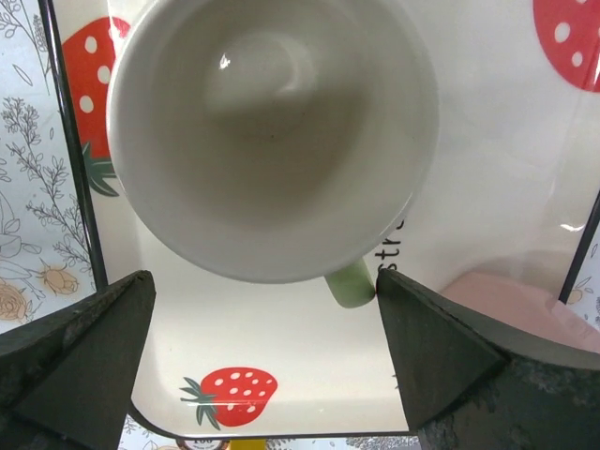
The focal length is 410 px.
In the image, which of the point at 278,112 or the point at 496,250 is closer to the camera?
the point at 278,112

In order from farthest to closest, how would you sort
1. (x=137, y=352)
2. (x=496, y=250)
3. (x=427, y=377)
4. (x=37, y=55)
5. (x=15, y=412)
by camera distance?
(x=496, y=250) > (x=37, y=55) > (x=137, y=352) > (x=427, y=377) > (x=15, y=412)

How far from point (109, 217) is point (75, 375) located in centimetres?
13.3

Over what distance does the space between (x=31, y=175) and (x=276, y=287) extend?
0.474 feet

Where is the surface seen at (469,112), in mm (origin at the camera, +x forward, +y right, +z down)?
(205, 82, -55)

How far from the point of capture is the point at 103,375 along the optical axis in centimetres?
10.1

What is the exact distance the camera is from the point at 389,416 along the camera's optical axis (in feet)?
0.941

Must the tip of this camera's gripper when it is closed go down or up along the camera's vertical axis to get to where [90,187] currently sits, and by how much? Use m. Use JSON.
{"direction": "up", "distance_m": 0.038}

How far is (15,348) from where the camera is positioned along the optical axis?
0.073 meters

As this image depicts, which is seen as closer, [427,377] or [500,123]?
[427,377]

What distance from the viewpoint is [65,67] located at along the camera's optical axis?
0.168 meters

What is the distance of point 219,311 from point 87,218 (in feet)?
0.303

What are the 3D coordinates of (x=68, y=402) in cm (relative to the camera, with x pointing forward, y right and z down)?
(8.3, -5.0, 3.9)

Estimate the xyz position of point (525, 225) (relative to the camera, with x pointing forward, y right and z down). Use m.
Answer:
(0.235, 0.124, 0.000)

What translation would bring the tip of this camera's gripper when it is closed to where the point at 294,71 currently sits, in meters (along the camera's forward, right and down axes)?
(0.032, 0.011, -0.088)

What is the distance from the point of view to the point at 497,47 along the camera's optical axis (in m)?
0.193

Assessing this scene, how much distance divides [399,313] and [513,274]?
0.151 meters

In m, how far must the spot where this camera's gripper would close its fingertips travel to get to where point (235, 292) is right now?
0.093

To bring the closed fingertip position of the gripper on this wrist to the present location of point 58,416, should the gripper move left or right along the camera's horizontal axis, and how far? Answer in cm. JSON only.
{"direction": "left", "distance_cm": 3.7}

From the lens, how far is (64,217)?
0.209m

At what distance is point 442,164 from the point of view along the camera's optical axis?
0.215 m

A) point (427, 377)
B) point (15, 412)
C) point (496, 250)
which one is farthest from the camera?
point (496, 250)

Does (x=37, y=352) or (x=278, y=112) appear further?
(x=278, y=112)

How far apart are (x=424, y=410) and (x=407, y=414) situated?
1.5 centimetres

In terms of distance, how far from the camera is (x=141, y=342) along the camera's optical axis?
133mm

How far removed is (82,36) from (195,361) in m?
0.193

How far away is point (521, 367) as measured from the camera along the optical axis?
0.069 metres
